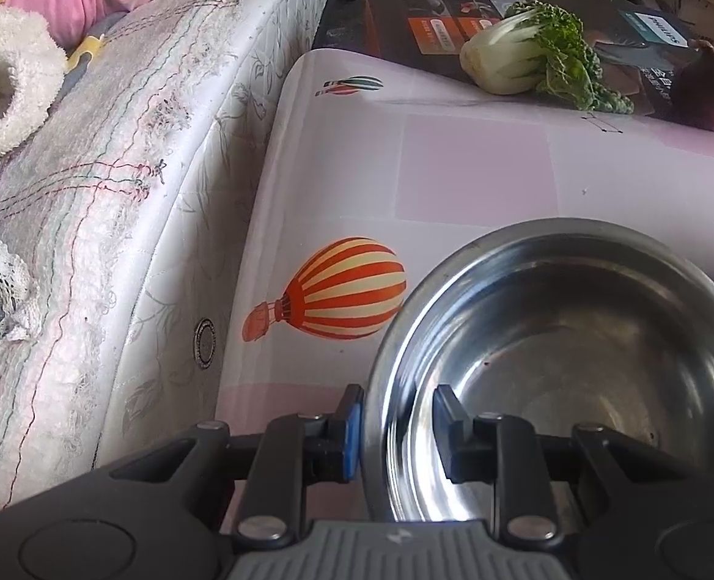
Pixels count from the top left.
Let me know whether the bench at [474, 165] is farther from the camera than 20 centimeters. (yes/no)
Yes

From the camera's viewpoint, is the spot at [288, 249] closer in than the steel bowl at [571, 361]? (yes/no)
No

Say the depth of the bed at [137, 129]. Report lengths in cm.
26.6 centimeters

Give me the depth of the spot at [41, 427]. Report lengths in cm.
16.2 centimeters

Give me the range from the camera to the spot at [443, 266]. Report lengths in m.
0.157 meters

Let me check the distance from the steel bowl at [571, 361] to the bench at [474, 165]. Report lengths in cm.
15.7 centimeters

